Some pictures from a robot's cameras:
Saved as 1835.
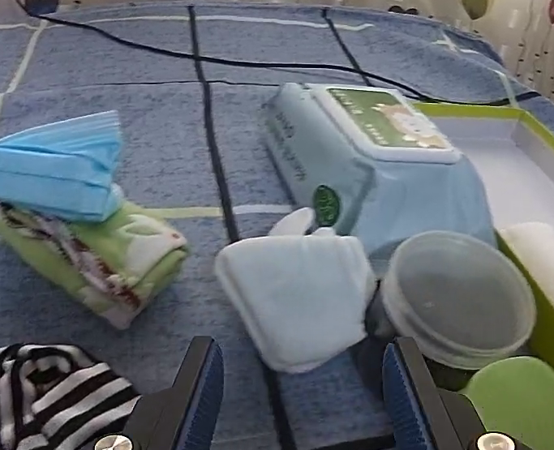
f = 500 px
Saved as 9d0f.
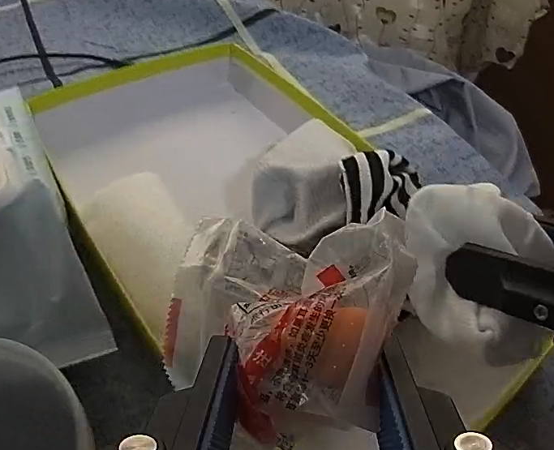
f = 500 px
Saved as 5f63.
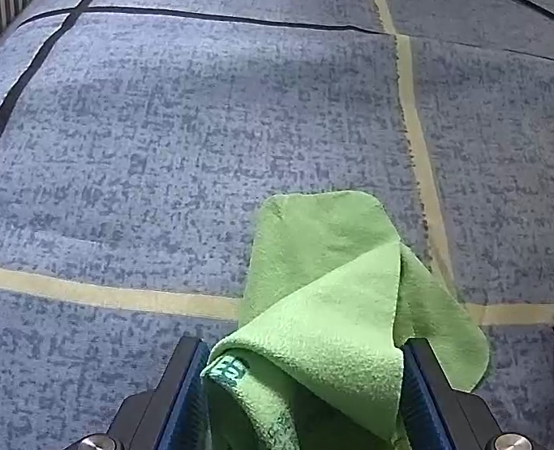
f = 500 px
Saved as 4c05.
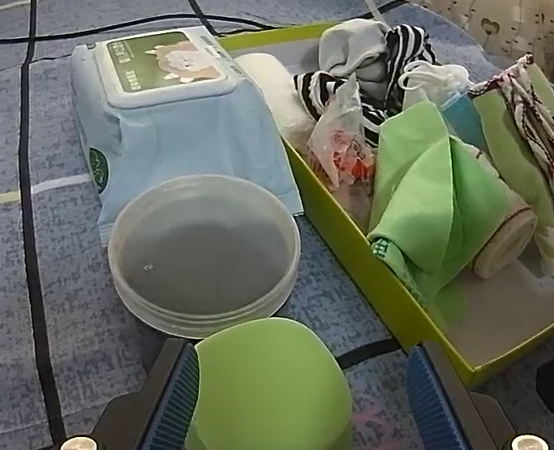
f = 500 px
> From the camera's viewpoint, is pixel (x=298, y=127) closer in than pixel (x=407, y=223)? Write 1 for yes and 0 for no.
0
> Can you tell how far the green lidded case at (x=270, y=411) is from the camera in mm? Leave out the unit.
135
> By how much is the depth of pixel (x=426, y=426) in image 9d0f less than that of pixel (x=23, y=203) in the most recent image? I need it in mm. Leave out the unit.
179
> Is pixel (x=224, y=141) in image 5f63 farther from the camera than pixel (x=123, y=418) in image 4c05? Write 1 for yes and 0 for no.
1
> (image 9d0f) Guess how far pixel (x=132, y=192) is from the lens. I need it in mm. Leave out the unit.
236
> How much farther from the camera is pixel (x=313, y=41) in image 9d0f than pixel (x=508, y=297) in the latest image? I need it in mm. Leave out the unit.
168
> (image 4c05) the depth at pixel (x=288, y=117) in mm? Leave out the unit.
290
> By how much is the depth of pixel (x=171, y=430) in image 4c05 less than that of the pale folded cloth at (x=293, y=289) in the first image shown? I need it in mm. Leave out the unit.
120
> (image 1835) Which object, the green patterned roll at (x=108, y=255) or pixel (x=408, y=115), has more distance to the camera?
pixel (x=408, y=115)
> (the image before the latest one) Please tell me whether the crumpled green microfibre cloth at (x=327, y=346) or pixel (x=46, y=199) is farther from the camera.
pixel (x=46, y=199)
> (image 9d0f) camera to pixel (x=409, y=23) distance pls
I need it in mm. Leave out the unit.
777
